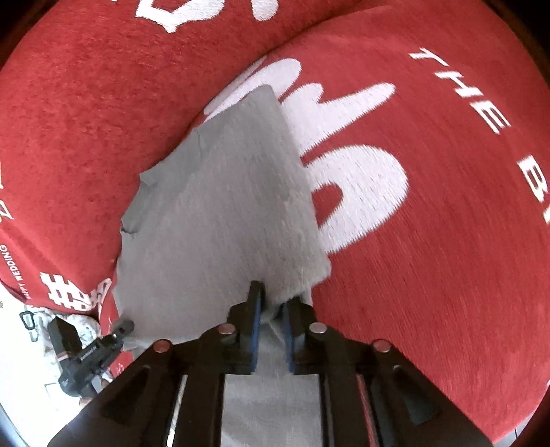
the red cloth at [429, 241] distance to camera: 9.6 centimetres
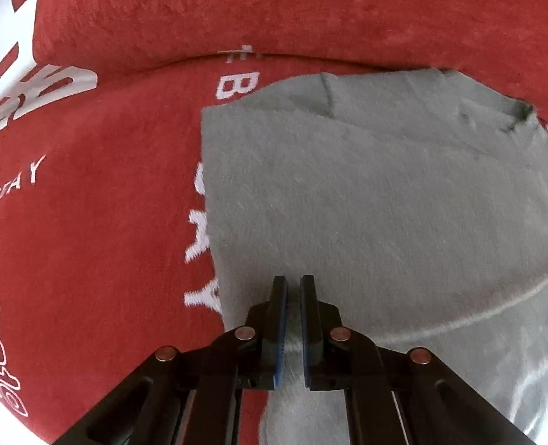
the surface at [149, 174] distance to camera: 19.2 centimetres
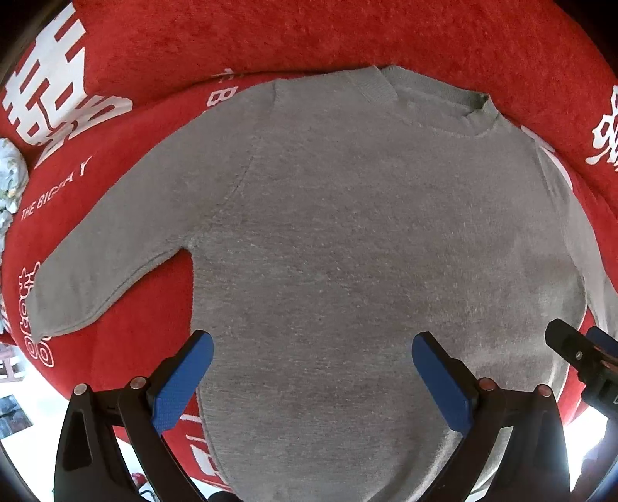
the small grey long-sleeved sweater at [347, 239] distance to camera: 16.7 centimetres
